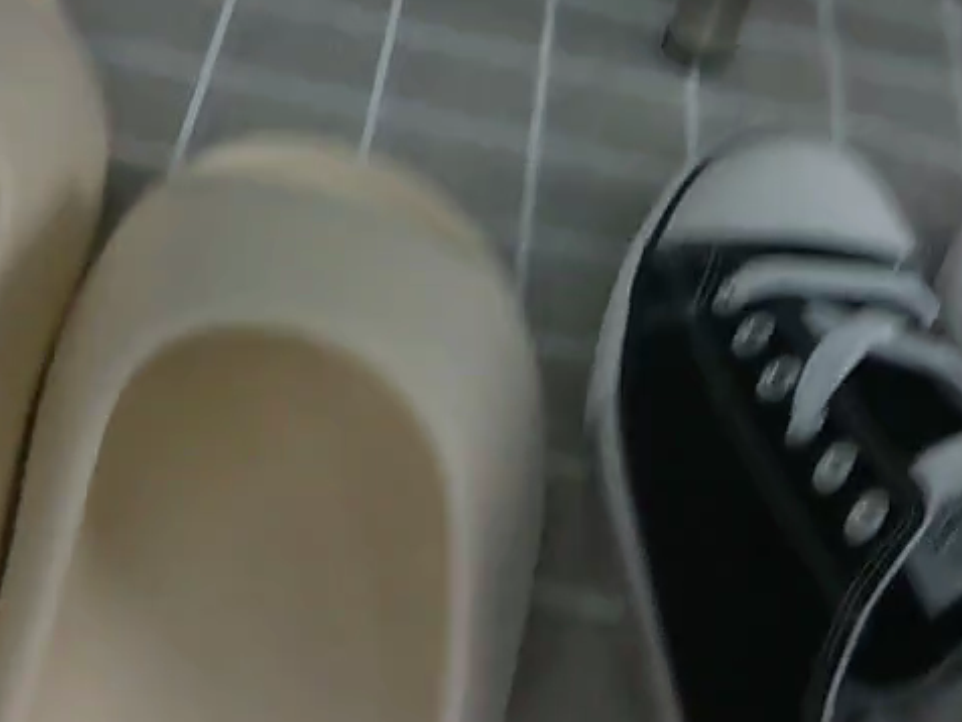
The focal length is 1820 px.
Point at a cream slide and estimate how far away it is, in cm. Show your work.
Position in the image: (273, 545)
Opposite edges: (27, 472), (526, 595)
Apparent size = √((526 - 27)² + (595 - 472)²) = 514 px
Actual size ≈ 10.4 cm
Depth = focal length × actual size / apparent size = 1820 × 10.4 / 514 = 36.8 cm
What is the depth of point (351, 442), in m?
0.388
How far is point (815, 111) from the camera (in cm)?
57.5
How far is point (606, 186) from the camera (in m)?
0.521
